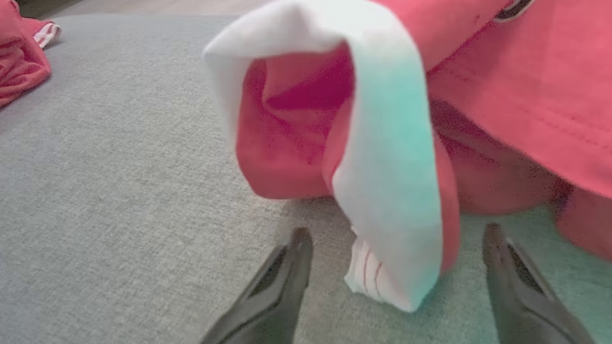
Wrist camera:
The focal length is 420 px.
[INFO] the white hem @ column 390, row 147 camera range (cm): 8.9
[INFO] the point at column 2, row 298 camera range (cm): 17.2
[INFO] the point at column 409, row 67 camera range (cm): 8.4
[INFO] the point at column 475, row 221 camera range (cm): 13.8
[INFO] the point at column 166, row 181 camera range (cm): 20.0
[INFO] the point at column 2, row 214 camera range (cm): 21.2
